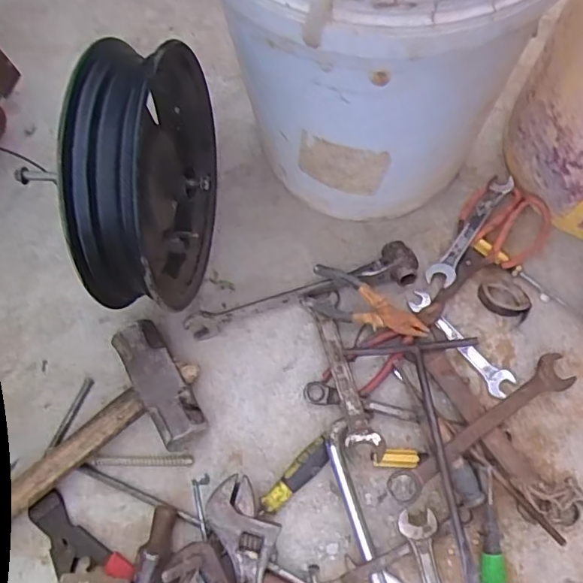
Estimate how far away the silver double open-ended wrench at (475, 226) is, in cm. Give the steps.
Opposite edges: (511, 177), (441, 275)
Physical span across the view ≈ 14.5 cm
Apparent span = √((511 - 441)² + (275 - 177)²) = 120 px
Focal length ≈ 560 px
Depth = focal length × physical span / apparent span = 560 × 14.5 / 120 = 67.7 cm
